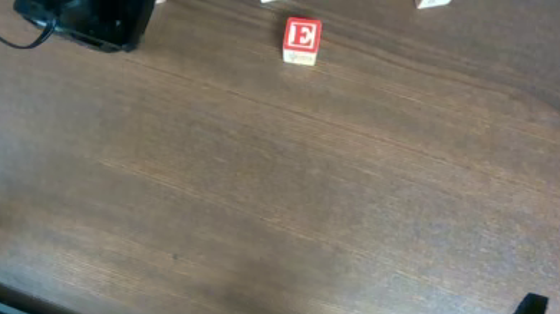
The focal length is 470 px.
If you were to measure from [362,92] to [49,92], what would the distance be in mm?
306

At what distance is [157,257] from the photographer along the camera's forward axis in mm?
421

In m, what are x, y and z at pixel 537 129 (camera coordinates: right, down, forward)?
(0.228, -0.023, 0.440)

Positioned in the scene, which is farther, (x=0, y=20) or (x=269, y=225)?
(x=0, y=20)

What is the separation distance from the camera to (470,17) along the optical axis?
459 mm

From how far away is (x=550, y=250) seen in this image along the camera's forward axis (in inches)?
16.62

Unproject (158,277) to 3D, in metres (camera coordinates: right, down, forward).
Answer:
(-0.113, 0.112, 0.418)

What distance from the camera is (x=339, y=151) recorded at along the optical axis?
43.8 centimetres

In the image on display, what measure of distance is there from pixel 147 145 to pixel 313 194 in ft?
0.539

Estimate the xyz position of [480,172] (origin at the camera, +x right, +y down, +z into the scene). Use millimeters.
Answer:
(177, 15, 434)

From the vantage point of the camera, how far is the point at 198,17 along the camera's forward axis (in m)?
0.461

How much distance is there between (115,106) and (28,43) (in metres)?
0.117

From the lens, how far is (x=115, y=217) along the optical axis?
427 mm

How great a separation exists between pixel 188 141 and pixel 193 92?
0.157 feet

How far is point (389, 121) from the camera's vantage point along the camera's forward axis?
1.451ft

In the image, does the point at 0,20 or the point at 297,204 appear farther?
the point at 0,20

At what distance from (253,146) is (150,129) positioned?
10.1cm

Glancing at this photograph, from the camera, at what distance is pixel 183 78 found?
450mm

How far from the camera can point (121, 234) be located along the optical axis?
42.5 centimetres

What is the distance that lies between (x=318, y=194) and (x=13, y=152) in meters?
0.301
